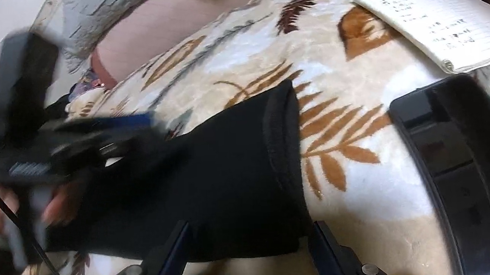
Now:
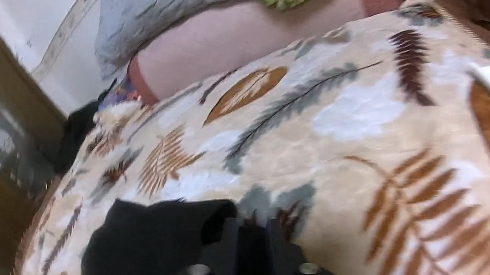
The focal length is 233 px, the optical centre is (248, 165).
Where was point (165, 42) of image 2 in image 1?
[118, 32]
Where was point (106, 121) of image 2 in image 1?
[76, 109]
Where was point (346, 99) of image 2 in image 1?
[233, 45]
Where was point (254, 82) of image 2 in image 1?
[181, 51]
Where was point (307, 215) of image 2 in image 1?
[183, 128]
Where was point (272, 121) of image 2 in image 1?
[182, 75]
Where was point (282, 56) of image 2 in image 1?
[207, 27]
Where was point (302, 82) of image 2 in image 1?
[211, 43]
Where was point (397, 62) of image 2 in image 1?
[285, 8]
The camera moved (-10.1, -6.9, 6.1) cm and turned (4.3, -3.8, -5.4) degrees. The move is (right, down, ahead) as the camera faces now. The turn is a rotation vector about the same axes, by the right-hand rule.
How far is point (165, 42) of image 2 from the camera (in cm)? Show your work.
Same point in image 1: (118, 32)
Lens distortion: too large to triangulate
Estimated depth ≈ 55.4 cm
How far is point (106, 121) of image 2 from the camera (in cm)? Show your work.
Same point in image 1: (76, 109)
Lens distortion: too large to triangulate
Estimated depth ≈ 70.5 cm
